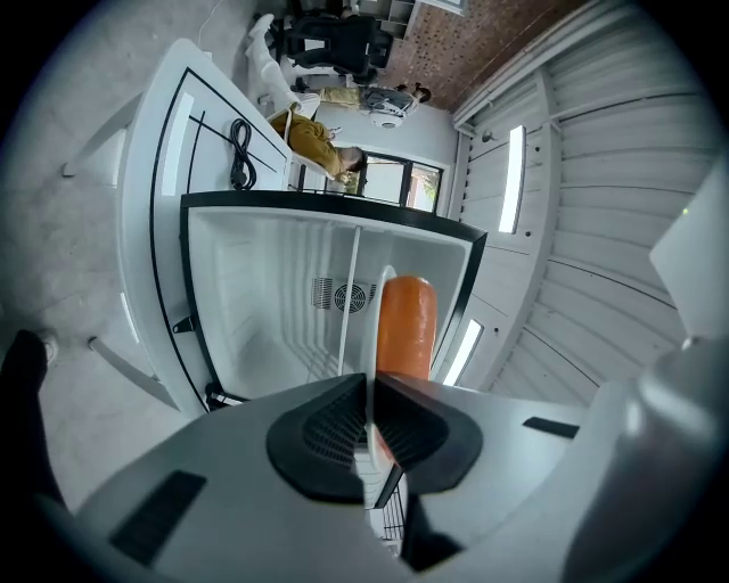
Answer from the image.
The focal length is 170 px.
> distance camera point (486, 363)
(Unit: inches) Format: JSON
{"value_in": 61.2}
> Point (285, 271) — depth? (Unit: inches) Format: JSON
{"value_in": 15.5}
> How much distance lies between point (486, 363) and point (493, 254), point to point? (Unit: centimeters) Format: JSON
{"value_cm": 130.9}
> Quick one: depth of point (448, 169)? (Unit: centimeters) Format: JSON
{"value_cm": 246.4}
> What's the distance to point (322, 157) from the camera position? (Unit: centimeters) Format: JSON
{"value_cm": 93.7}
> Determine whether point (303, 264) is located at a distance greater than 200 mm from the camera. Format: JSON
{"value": true}
